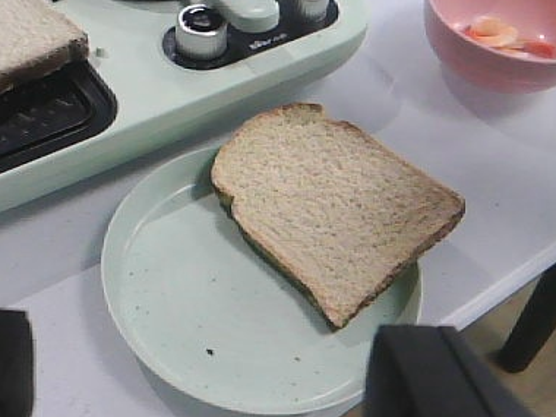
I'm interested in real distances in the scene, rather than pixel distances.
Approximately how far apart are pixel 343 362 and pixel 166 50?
0.737 ft

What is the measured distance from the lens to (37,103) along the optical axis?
0.423 meters

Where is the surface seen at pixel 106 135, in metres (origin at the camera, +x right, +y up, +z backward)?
(-0.101, 0.043, -0.413)

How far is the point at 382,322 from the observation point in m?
0.430

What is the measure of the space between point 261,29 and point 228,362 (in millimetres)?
201

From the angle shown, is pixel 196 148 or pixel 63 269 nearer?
pixel 63 269

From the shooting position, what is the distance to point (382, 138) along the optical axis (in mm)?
527

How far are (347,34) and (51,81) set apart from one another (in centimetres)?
20.3

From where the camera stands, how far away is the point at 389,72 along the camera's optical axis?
1.867 ft

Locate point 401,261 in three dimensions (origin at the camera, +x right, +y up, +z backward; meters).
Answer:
(0.071, -0.030, -0.425)

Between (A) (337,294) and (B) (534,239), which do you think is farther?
(B) (534,239)

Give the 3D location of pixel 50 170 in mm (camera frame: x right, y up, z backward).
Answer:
(-131, 22, -402)

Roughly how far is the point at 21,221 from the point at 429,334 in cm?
37.4

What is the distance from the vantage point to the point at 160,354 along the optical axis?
391mm

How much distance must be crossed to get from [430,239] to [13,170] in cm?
24.2

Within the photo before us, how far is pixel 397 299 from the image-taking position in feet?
1.437

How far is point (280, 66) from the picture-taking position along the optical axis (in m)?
0.474

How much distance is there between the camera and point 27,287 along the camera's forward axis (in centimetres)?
40.9

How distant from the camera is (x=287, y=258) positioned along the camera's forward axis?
16.97 inches

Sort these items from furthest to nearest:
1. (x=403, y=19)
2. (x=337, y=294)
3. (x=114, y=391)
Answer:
(x=403, y=19), (x=337, y=294), (x=114, y=391)

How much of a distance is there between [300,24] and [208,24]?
74 millimetres

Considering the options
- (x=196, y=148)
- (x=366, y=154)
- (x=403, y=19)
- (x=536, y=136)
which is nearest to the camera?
(x=366, y=154)

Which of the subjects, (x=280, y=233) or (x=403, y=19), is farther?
(x=403, y=19)
